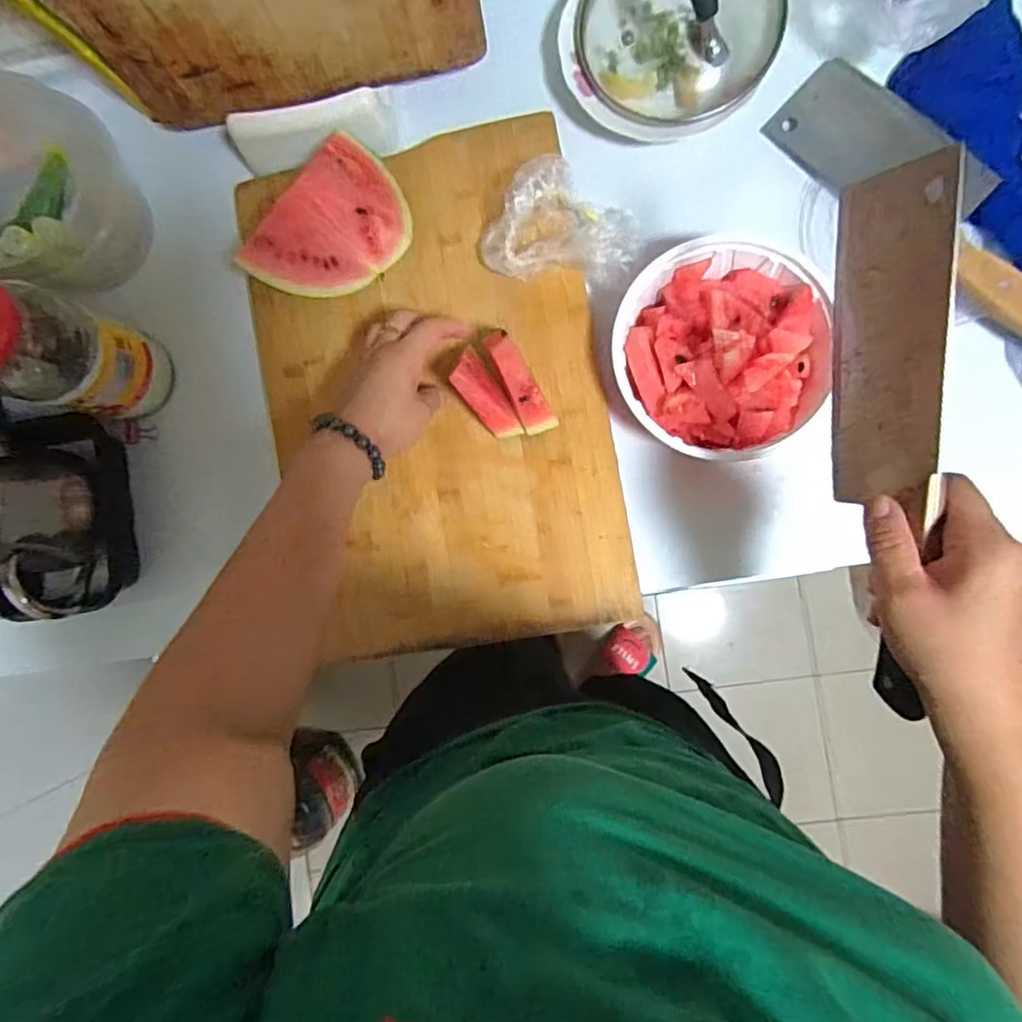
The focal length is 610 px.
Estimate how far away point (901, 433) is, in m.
0.330
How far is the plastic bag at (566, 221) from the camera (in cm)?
50.8
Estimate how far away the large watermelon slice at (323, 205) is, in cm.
50.0
